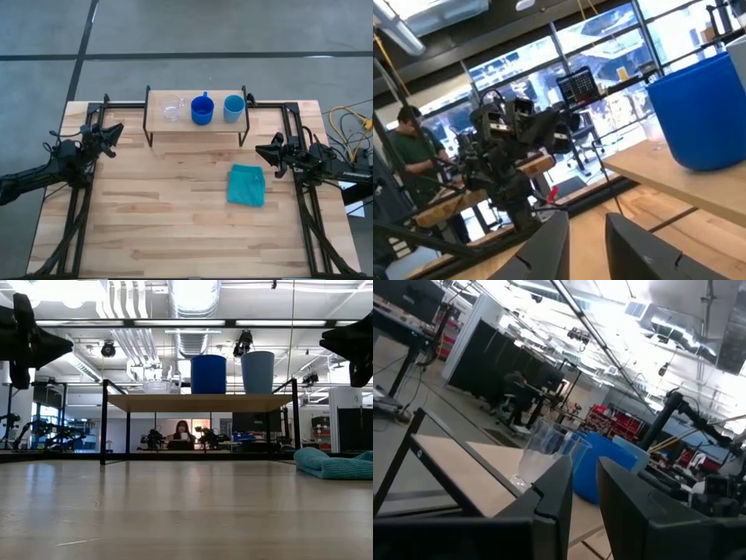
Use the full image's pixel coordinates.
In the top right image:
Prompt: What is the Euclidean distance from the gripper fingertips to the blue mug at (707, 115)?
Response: around 20.7 centimetres

